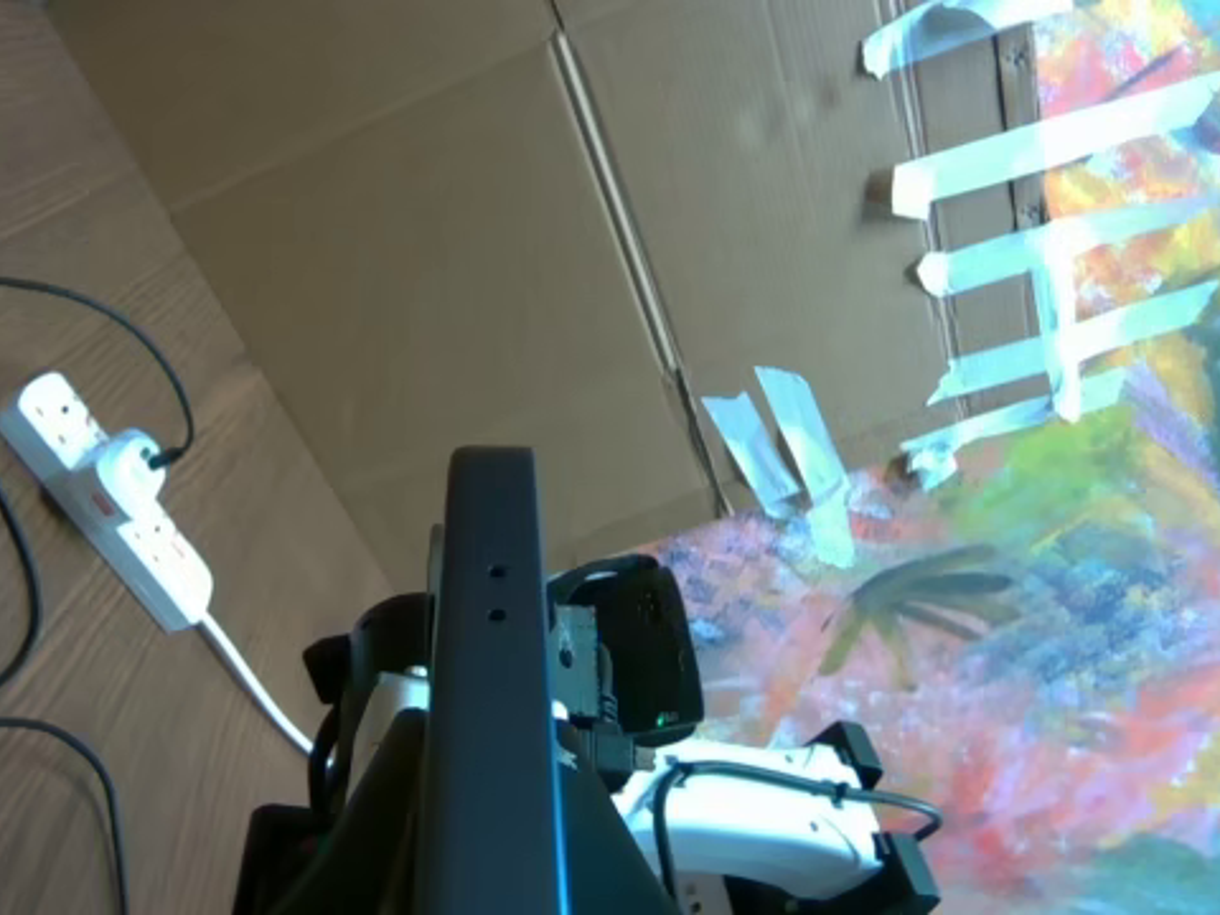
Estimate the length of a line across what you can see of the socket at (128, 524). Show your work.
True size ≈ 20.7 cm
Endpoints: (20, 390), (203, 618)
Size in pixels = √((203 − 20)² + (618 − 390)²) = 292 px
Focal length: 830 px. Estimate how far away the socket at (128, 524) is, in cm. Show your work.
Depth = focal length × true size / size in pixels = 830 × 20.7 / 292 = 58.8 cm
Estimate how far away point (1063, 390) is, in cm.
99.8
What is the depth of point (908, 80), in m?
0.815
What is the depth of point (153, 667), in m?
0.590
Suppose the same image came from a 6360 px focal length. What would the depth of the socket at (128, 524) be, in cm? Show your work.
Depth = focal length × true size / size in pixels = 6360 × 20.7 / 292 = 450.9 cm
